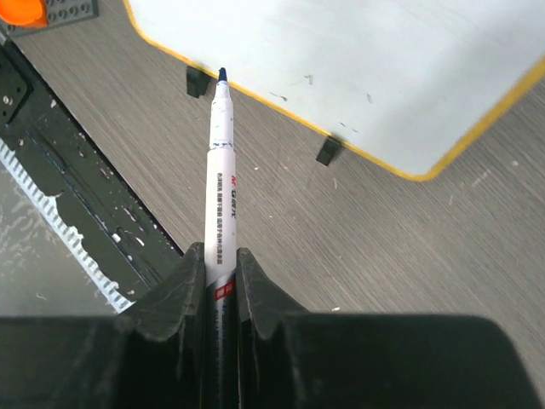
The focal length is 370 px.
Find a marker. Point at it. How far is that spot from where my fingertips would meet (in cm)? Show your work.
Where the fingertips would meet: at (221, 253), depth ≈ 14.9 cm
Marker: at (219, 243), depth ≈ 11.6 cm
Ahead = object depth − fingertip depth = 11.6 − 14.9 = -3.3 cm
Right of the fingertips ≈ 0.0 cm
Down from the fingertips ≈ -0.7 cm
Total distance = √(ahead² + right² + down²) = √((-3.3)² + 0.0² + (-0.7)²) = 3.4 cm
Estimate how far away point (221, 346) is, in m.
0.105
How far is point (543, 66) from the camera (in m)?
0.168
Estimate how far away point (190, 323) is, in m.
0.077
